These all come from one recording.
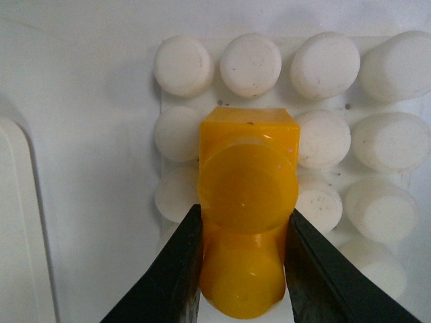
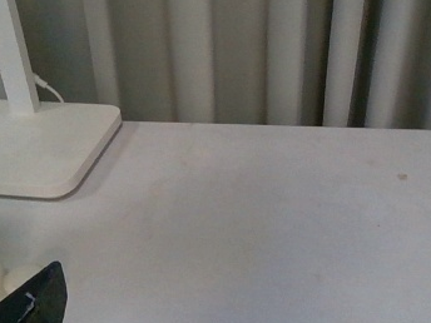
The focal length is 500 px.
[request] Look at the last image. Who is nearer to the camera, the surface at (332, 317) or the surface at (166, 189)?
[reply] surface at (332, 317)
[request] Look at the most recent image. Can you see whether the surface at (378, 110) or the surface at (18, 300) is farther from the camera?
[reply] surface at (378, 110)
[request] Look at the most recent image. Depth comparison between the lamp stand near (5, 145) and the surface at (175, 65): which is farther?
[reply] surface at (175, 65)
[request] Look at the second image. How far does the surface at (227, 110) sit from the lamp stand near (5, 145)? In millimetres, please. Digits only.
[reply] 246
